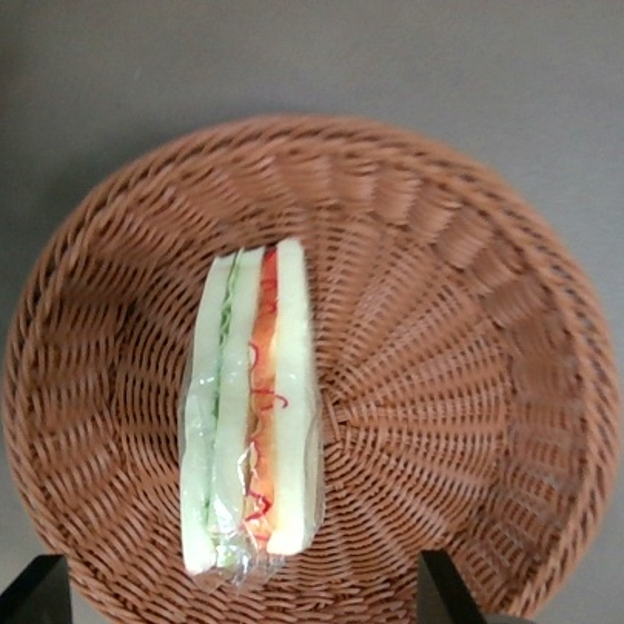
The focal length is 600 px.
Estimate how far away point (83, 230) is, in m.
0.263
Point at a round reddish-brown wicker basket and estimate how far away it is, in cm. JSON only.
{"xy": [470, 355], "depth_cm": 30.8}
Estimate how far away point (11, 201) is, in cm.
31.6
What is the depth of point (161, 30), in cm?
29.0
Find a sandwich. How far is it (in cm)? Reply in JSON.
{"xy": [251, 418], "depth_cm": 23.7}
